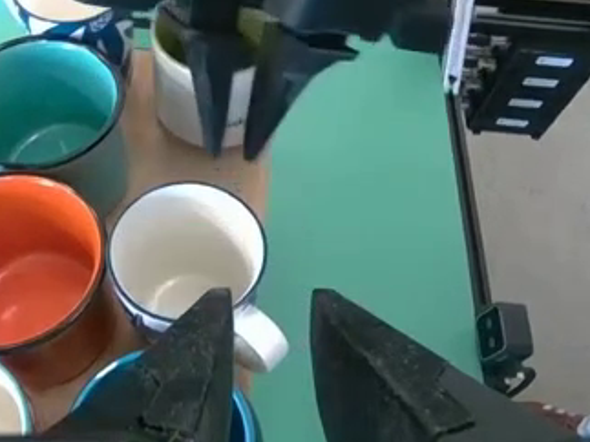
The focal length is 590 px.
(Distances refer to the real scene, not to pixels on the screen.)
The direct distance between point (375, 267) and point (497, 240) works out to 1130 millimeters.
The camera sees point (561, 406) at a depth of 1443 millimeters.
The camera depth at point (501, 369) is 545 millimeters.
The z-distance from the camera to point (347, 331) is 87 millimeters.
The distance from the camera to point (375, 267) exceeds that to point (203, 242) by 261 millimeters.
